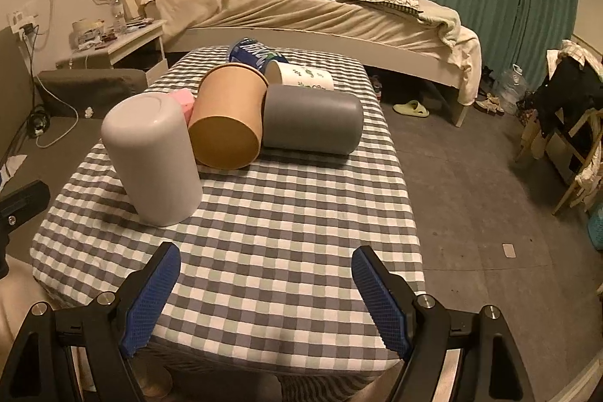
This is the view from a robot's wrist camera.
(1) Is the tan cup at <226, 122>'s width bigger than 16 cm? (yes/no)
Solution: No
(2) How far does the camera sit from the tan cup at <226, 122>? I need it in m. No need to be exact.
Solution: 0.22 m
